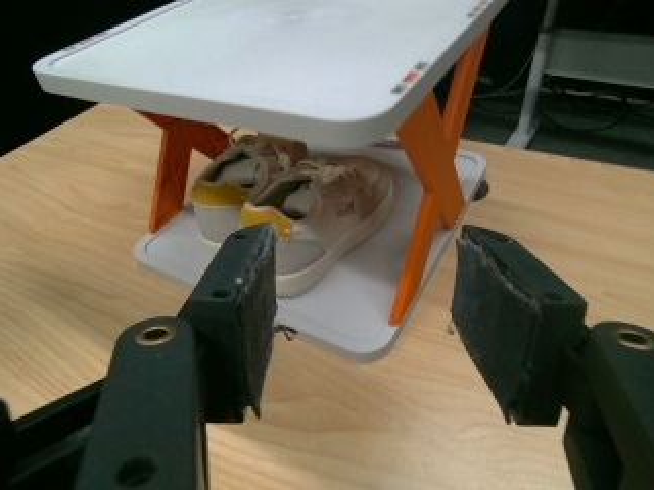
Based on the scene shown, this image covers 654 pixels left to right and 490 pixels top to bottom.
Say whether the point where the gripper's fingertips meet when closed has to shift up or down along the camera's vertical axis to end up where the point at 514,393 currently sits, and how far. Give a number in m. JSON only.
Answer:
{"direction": "down", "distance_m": 0.021}

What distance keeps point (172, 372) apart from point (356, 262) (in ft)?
0.943

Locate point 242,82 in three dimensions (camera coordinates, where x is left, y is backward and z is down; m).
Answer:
(0.043, -0.228, -0.084)

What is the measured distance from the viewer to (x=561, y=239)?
0.355m

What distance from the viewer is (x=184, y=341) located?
6.8 centimetres

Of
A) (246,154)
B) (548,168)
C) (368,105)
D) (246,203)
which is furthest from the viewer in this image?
(548,168)

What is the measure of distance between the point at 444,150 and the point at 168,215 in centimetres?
25.6

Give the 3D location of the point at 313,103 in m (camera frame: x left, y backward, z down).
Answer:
(0.006, -0.201, -0.064)

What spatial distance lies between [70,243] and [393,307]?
1.031 feet

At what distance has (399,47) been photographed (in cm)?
24.2

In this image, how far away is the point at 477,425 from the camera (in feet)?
0.830

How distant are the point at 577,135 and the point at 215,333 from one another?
6.031 feet

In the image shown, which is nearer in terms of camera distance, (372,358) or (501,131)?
(372,358)

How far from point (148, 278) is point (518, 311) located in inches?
13.63

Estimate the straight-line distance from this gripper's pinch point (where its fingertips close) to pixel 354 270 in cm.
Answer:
22.7

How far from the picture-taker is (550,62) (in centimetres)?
146.0

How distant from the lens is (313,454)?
25.2cm

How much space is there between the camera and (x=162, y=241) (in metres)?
0.391

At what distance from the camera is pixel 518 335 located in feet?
0.257

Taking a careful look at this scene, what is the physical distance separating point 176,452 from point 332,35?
0.265m

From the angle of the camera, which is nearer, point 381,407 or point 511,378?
point 511,378

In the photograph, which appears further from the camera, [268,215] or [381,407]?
[268,215]

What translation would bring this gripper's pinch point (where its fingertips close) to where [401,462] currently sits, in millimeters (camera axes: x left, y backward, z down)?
(-31, -131, 113)

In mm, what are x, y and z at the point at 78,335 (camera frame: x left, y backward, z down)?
(187, -334, 69)

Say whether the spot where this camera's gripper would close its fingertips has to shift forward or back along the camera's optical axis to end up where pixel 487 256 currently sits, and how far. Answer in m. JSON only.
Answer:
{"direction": "back", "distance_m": 0.021}

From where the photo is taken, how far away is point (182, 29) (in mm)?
309

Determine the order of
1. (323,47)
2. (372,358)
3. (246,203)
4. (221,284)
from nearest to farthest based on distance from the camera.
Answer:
(221,284) < (323,47) < (372,358) < (246,203)
